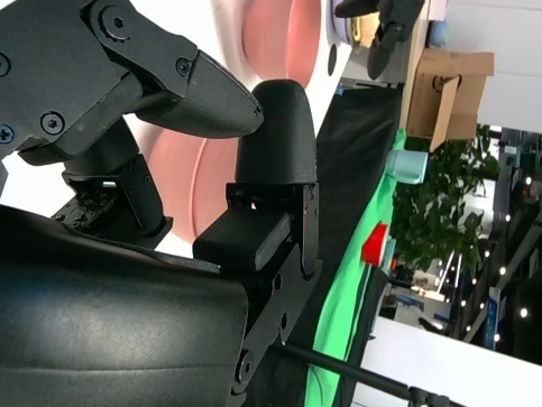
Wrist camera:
[request] the spot at (118, 150) further than 0.3 metres from cam
True or false?
[reply] false
[request] What is the true 3D distance from the spot at (118, 150) to the spot at (450, 305)?
[reply] 5.64 metres
[request] From this vantage point, how far off is the spot at (354, 244)?
[reply] 0.95 metres
[request] At what distance from the camera does the spot at (508, 91) appear?
[reply] 2.13 metres
[request] Which of the spot at (450, 305) and the spot at (422, 25) is at the front, depth-wise?
[reply] the spot at (422, 25)
